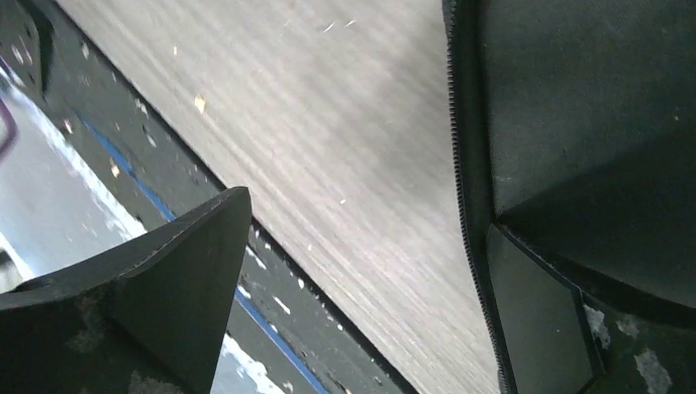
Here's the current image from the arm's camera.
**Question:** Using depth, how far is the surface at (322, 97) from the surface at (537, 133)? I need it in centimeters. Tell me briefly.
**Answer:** The distance separating the surface at (322, 97) and the surface at (537, 133) is roughly 8.4 cm.

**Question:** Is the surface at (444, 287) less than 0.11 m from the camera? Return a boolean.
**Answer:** false

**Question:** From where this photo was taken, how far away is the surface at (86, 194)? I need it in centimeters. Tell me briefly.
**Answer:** The surface at (86, 194) sits 36.5 cm from the camera.

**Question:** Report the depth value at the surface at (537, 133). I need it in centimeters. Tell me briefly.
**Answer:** The surface at (537, 133) lies at roughly 13.0 cm from the camera.

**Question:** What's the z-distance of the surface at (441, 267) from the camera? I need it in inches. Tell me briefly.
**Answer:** The surface at (441, 267) has a depth from the camera of 6.9 in.

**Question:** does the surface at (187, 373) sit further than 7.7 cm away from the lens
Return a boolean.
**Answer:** true

